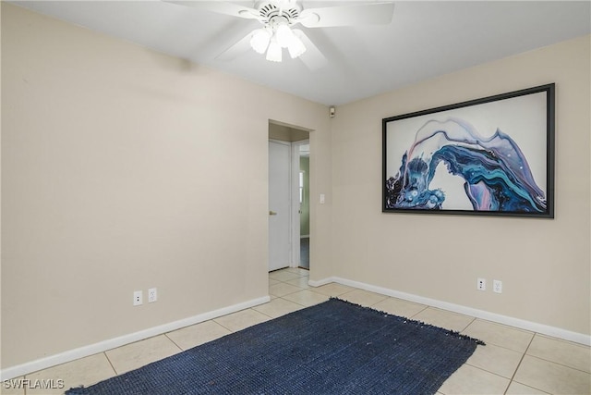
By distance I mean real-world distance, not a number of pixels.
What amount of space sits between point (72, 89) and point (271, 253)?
11.1ft

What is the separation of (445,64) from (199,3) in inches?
92.8

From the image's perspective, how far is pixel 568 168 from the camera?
96.0 inches

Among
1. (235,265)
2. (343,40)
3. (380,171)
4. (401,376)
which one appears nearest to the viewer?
(401,376)

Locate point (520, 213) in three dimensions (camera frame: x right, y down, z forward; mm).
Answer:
(2006, 140, 2633)

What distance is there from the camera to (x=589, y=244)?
7.72ft

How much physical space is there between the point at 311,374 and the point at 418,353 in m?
0.86

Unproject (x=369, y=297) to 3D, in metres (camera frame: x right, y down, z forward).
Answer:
(0.90, 1.20, 3.56)

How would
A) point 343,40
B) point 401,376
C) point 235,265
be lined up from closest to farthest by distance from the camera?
point 401,376 < point 343,40 < point 235,265

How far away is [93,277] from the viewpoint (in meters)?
2.26

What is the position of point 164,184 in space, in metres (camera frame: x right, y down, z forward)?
(-1.17, -0.12, 2.63)

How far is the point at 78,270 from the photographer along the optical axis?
2197 mm

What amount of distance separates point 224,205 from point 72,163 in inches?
51.5

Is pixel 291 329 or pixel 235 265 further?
pixel 235 265

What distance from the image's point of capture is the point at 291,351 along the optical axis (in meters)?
2.30

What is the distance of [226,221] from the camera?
121 inches

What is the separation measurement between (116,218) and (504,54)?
3.64 meters

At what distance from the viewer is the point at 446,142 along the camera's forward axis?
3.10 m

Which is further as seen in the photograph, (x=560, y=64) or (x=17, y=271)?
(x=560, y=64)

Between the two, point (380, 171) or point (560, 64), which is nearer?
point (560, 64)

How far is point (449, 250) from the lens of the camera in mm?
3125

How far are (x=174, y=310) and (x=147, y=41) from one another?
7.63 feet

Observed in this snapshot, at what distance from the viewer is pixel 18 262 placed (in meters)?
1.98
